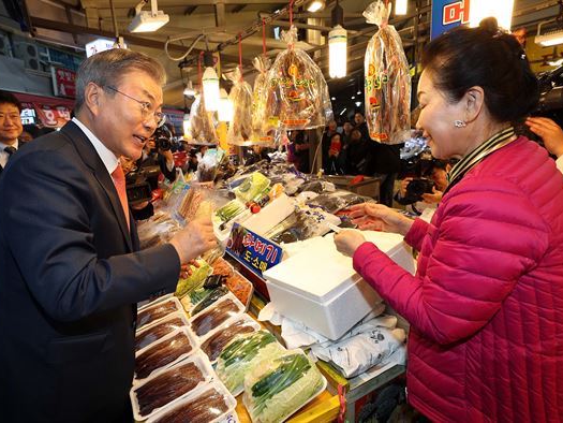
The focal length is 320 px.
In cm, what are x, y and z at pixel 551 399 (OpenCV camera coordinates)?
(82, 57, 99)

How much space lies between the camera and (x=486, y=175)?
0.93 metres

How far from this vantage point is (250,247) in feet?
6.47

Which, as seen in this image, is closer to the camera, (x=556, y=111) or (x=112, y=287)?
(x=112, y=287)

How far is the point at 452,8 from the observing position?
6.66 feet

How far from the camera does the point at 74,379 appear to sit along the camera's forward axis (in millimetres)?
1176

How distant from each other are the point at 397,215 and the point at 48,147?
1.51 meters

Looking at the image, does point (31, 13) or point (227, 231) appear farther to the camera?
point (31, 13)

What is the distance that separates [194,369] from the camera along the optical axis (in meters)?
1.55

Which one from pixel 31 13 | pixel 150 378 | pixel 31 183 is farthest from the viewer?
pixel 31 13

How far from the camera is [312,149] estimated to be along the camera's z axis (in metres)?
8.47

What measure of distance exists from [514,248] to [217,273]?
1.78 meters

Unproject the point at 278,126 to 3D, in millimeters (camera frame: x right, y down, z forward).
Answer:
(-28, -701, 2660)

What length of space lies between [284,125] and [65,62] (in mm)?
15323

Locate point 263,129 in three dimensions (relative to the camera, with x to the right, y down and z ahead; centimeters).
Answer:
(-17, -73, 289)

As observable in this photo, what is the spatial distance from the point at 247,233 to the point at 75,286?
3.85ft

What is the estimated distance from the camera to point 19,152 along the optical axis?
3.45ft

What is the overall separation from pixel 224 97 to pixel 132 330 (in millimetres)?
3364

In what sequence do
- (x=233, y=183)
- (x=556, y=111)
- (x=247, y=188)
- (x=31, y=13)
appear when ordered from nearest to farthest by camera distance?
(x=556, y=111)
(x=247, y=188)
(x=233, y=183)
(x=31, y=13)

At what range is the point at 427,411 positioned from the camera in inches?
45.9

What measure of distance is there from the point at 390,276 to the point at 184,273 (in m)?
1.59

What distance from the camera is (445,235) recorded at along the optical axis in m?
0.95
